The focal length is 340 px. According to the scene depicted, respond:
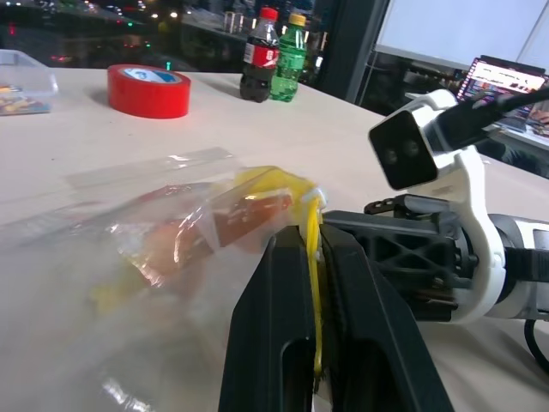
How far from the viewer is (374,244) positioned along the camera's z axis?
130 mm

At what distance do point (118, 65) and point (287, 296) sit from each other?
49.1 centimetres

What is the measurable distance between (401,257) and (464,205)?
4.3cm

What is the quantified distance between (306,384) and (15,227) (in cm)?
21.7

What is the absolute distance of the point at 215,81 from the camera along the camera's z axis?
66.7cm

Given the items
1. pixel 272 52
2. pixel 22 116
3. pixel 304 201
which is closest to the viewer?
pixel 304 201

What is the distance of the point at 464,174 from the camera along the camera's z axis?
0.148 m

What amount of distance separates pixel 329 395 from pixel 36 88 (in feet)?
1.492

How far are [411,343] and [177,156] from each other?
1.052ft

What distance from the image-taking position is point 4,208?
0.713 ft

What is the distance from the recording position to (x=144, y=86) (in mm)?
416

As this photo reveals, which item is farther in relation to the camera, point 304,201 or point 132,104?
point 132,104

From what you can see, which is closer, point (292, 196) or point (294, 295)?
point (294, 295)

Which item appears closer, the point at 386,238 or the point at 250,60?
the point at 386,238

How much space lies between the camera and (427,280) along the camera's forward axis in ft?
0.440

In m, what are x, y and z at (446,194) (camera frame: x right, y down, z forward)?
(0.079, -0.009, 0.158)

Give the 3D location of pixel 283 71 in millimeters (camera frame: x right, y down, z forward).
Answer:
(13, -248, 595)

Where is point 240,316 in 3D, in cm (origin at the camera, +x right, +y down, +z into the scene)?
(-0.7, 2.0, 6.6)

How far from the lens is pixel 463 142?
0.143 metres

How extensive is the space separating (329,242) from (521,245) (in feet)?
0.419

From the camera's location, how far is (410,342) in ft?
0.198

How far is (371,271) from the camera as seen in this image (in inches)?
2.82

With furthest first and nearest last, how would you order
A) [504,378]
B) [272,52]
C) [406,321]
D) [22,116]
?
[272,52] → [22,116] → [504,378] → [406,321]
